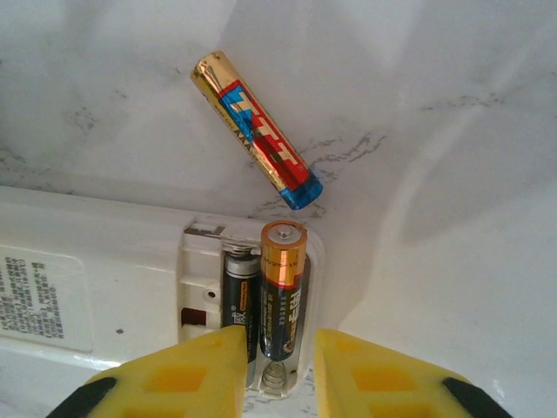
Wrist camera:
If I'm looking through this camera, how far away is the white remote control located at (x=97, y=262)? Answer: Approx. 89 mm.
If I'm looking through this camera, how far away is the dark battery located at (x=239, y=300)? Answer: Approx. 90 mm.
If I'm looking through this camera, how far away is the spot at (x=305, y=326)? Answer: Approx. 96 mm.
If I'm looking through this camera, how far away is the copper-and-black battery located at (x=280, y=288)? Answer: Approx. 82 mm.
If I'm looking through this camera, how far away is the spot at (x=135, y=303)? Answer: Approx. 91 mm.
If I'm looking through this camera, how far away is the spot at (x=367, y=69)? Answer: Approx. 82 mm.
The spot at (x=544, y=165) vs the spot at (x=406, y=347): is the first one nearer the camera? Yes or no? Answer: Yes.
Depth of the spot at (x=244, y=214) from the viewer? Answer: Approx. 98 mm.
